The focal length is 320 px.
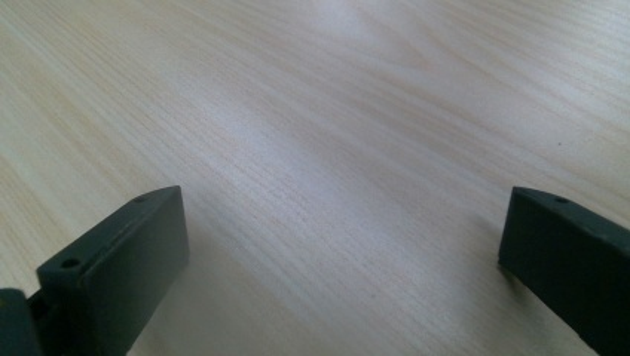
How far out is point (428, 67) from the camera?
5.11 inches

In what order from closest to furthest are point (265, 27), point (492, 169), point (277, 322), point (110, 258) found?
point (110, 258)
point (277, 322)
point (492, 169)
point (265, 27)

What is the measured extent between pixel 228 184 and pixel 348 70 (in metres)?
0.066

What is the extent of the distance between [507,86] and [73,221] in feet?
0.528

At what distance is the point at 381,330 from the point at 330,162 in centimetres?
5.3

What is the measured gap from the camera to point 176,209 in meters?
0.077

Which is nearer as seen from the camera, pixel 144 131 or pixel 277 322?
pixel 277 322

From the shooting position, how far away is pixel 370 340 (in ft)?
0.281

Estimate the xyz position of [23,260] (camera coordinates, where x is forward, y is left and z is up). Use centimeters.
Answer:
(9.5, 8.6, -2.5)

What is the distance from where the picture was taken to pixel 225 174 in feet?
0.354

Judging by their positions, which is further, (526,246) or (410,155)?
(410,155)

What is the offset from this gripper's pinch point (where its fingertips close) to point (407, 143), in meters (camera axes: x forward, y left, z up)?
(0.001, -0.024, 0.019)

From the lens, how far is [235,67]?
5.12 inches

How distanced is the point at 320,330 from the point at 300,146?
0.193ft

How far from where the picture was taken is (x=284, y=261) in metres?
0.095

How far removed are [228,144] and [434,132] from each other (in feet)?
0.241

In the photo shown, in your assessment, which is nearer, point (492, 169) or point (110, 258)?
point (110, 258)

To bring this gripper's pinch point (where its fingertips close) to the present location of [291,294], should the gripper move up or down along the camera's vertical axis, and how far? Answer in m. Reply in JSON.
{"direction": "down", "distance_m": 0.026}

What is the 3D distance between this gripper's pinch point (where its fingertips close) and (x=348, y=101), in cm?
3.7

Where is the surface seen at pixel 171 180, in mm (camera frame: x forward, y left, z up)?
(107, 47, -1)

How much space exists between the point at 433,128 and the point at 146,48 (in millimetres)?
121

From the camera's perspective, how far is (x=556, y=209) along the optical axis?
67 mm

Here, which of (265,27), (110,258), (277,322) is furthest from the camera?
(265,27)

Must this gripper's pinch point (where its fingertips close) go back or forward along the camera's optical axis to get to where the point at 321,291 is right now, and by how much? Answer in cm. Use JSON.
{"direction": "back", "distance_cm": 2.1}

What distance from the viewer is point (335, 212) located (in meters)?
0.102

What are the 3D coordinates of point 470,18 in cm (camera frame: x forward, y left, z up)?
(14.4, -7.0, 7.1)

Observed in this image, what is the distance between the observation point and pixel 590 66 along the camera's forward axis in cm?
13.0
